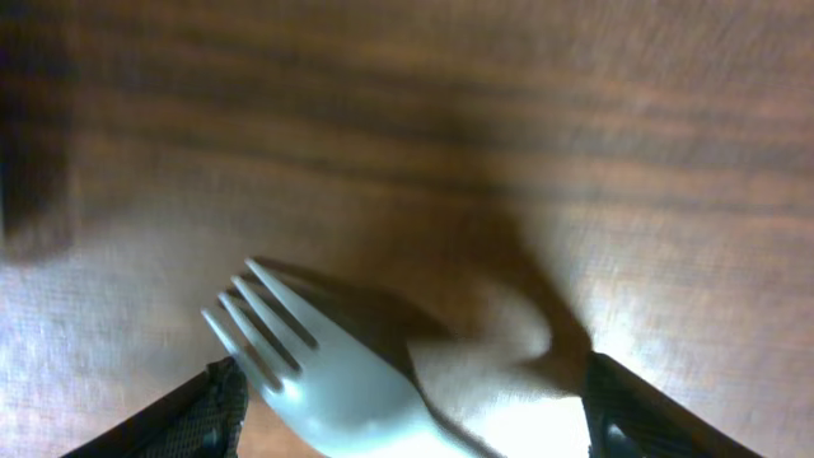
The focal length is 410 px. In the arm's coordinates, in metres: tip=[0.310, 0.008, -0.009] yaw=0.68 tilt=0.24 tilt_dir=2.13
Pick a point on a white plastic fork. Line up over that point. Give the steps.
White plastic fork: pixel (349, 402)
Where the gripper would land: (402, 373)
Gap right in the image ≈ -0.012 m
Gap up in the image ≈ -0.007 m
Image right, in the arm's axes = (cos(yaw), sin(yaw)) = (cos(0.68), sin(0.68)) = (0.778, 0.629)
Image up, in the arm's axes = (-sin(yaw), cos(yaw)) = (-0.629, 0.778)
Move = gap right · image right + gap up · image up = -0.012 · (0.778, 0.629) + (-0.007) · (-0.629, 0.778) = (-0.005, -0.013) m
Goal = tip + move = (0.310, 0.008) + (-0.005, -0.013) = (0.305, -0.005) m
Length of the move = √((-0.005)² + (-0.013)²) = 0.014 m
Already lined up (within 0.02 m)? 0.014 < 0.02, so yes
